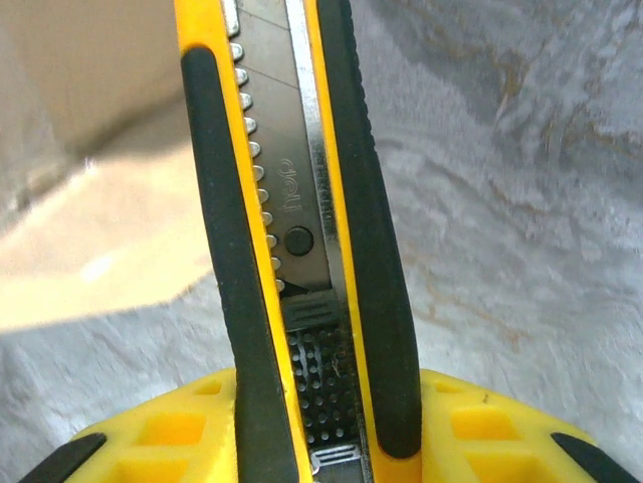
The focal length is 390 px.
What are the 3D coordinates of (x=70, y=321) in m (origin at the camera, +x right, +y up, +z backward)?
(-0.179, -0.056, -0.275)

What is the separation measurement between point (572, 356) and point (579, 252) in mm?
63

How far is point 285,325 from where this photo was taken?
0.248 feet

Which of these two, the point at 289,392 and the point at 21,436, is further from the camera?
the point at 21,436

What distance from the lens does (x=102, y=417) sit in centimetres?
26.7

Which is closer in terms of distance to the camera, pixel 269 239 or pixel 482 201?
pixel 269 239

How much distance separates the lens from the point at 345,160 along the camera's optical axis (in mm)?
70

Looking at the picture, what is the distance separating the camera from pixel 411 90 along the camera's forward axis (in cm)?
25.8

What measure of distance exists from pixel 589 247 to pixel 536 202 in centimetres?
4.1

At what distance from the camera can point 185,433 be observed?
71mm

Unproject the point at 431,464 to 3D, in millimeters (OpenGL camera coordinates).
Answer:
(18, -36, -64)

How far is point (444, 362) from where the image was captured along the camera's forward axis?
24.2cm

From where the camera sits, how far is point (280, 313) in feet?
0.242

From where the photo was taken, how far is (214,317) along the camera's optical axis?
263 millimetres

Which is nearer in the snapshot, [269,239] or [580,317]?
[269,239]

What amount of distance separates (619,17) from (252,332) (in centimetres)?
30.8

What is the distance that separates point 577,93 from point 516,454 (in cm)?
25.9

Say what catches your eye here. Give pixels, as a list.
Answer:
- box (90, 81)
